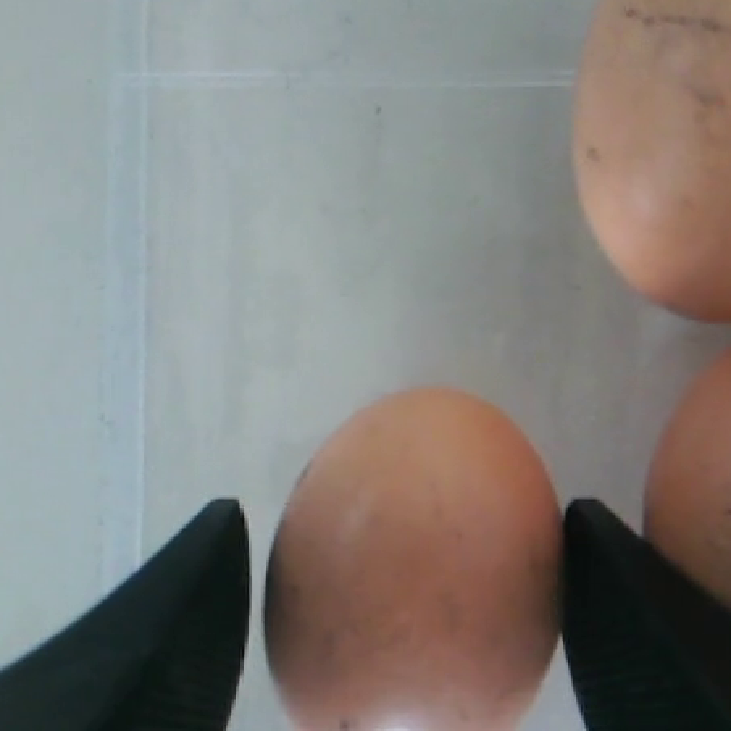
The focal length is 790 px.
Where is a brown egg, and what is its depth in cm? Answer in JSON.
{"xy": [410, 593], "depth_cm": 9.4}
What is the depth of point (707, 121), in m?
0.090
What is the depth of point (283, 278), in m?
0.145
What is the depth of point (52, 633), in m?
0.159
